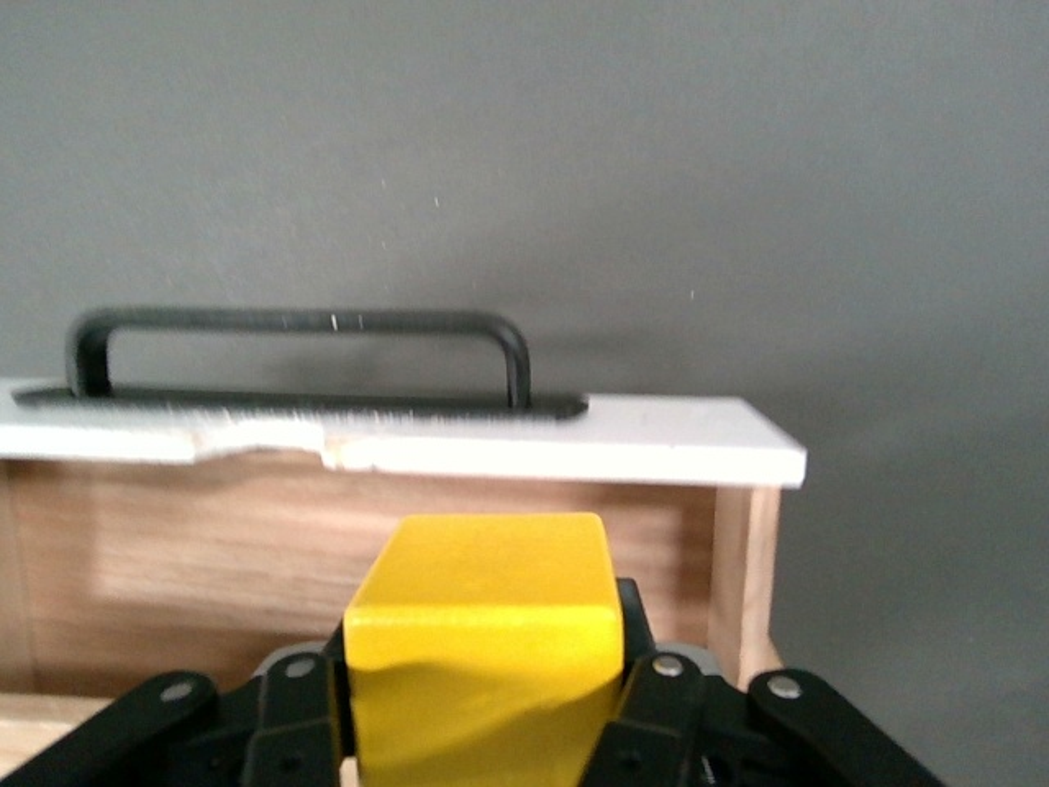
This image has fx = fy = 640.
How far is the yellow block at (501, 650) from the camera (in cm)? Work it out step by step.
Real span ≈ 4.8 cm
Edge pixels: (346, 650), (622, 650)
Span in the image = 622 - 346 = 276 px
Depth = focal length · real span / span in the image = 640 · 4.8 / 276 = 11.1 cm
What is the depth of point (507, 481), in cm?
26.1
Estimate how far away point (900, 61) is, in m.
0.325
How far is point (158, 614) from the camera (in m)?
0.271
